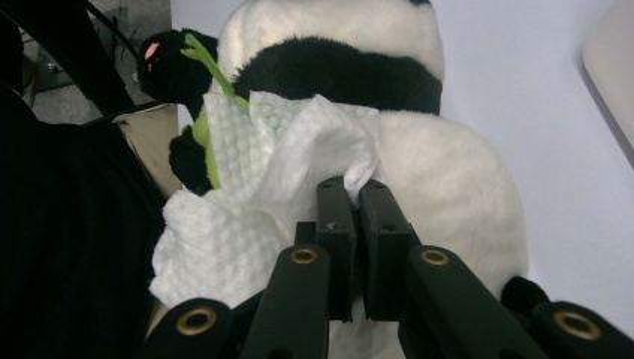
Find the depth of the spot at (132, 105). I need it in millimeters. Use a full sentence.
The spot at (132, 105) is at a depth of 561 mm.
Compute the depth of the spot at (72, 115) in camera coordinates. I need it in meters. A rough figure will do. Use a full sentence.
The camera sees the spot at (72, 115) at a depth of 1.12 m.
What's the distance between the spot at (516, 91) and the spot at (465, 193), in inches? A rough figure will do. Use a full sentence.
The spot at (465, 193) lies at a distance from the spot at (516, 91) of about 7 in.
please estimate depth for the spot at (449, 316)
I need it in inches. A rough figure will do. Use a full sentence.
The spot at (449, 316) appears at a camera distance of 2 in.
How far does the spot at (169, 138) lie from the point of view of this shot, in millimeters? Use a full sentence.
The estimated depth of the spot at (169, 138) from the camera is 376 mm.
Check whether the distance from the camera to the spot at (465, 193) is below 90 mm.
no
